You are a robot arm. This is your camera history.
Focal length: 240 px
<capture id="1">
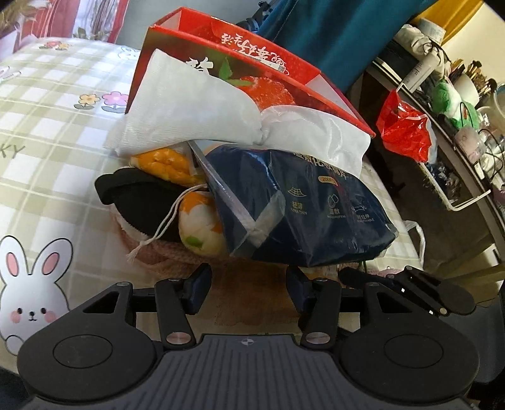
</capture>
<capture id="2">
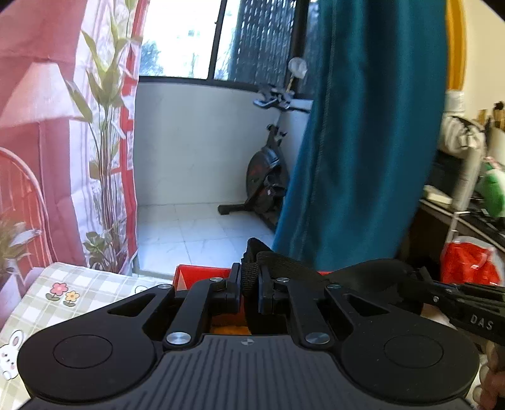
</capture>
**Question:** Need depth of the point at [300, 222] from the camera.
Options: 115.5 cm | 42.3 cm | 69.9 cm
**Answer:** 42.3 cm

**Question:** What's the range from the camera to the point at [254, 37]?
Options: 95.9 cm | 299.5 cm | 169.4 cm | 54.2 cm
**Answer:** 169.4 cm

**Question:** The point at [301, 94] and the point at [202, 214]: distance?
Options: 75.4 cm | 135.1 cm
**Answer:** 135.1 cm

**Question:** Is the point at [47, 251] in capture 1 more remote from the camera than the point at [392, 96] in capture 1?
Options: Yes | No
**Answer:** No

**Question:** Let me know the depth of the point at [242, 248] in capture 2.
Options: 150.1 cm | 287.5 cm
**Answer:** 150.1 cm

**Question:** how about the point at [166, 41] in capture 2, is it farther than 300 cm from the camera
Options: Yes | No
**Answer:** No

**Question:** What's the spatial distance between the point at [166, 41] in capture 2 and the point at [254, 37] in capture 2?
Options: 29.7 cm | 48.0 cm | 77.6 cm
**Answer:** 77.6 cm

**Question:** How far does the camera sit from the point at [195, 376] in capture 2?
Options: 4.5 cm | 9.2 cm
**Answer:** 4.5 cm

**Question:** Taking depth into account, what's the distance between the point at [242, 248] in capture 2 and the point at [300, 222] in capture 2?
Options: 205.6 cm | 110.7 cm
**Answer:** 110.7 cm

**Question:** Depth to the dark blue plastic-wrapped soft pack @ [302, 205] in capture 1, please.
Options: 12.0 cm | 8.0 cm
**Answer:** 12.0 cm

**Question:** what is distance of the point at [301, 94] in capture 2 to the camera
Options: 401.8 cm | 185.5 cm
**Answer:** 185.5 cm

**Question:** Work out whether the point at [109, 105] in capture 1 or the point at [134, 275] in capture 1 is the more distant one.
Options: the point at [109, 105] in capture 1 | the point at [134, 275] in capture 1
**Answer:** the point at [109, 105] in capture 1

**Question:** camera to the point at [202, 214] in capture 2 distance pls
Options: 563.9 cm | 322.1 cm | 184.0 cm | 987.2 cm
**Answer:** 184.0 cm

